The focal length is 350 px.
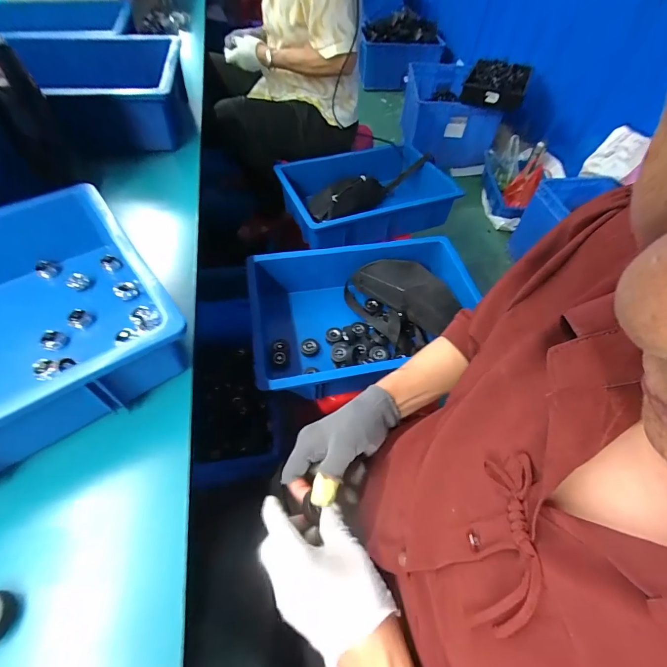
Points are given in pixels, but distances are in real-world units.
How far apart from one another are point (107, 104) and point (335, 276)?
0.500 meters

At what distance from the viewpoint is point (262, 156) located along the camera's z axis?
1.114 meters

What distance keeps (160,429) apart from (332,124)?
3.170 ft

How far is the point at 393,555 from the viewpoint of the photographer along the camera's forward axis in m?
0.313

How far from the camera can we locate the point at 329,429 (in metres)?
0.399

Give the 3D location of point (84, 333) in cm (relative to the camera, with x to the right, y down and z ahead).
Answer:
(-31.0, 0.0, 43.6)

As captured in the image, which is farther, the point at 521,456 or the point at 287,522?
the point at 287,522

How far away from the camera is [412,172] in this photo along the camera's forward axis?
1067 millimetres

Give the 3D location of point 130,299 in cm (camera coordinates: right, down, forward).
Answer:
(-26.9, -4.5, 46.4)

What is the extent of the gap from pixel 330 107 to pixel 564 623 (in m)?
1.180

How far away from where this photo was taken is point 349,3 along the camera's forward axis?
38.53 inches

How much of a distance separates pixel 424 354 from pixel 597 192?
4.812 ft

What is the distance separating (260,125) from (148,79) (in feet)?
0.908

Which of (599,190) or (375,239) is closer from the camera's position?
(375,239)

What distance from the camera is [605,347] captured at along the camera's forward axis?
0.173 m

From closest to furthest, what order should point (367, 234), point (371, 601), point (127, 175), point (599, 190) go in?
point (371, 601), point (127, 175), point (367, 234), point (599, 190)

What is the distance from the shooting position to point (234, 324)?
3.549 ft

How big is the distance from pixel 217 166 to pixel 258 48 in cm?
36.5

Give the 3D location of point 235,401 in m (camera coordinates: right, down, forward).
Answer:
(-0.291, 0.203, 1.041)

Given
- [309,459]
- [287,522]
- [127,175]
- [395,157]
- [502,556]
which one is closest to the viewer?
[502,556]

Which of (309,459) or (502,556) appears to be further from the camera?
(309,459)

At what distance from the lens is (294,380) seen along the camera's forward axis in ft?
1.855

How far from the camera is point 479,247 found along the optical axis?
163.3cm
